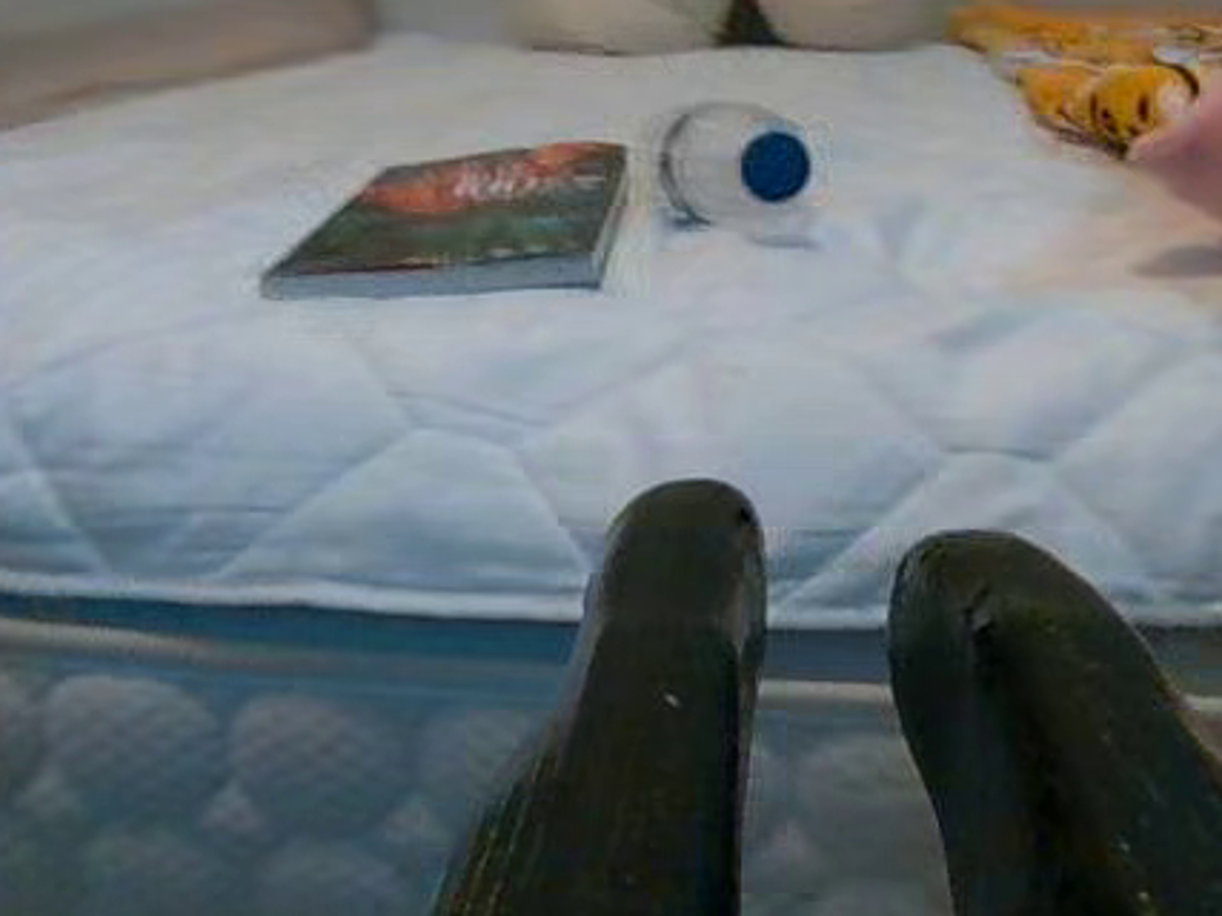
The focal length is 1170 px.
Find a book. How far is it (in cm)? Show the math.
Position in the image: (522, 216)
Endpoints: (319, 227), (622, 213)
Size in pixels = √((622 − 319)² + (227 − 213)²) = 303 px
Actual size ≈ 14.2 cm
Distance = focal length × actual size ÷ size in pixels = 1170 × 14.2 ÷ 303 = 54.8 cm
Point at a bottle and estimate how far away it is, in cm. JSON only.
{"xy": [731, 164], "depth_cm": 52.9}
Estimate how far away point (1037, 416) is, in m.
0.403
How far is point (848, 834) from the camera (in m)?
0.400
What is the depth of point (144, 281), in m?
0.482
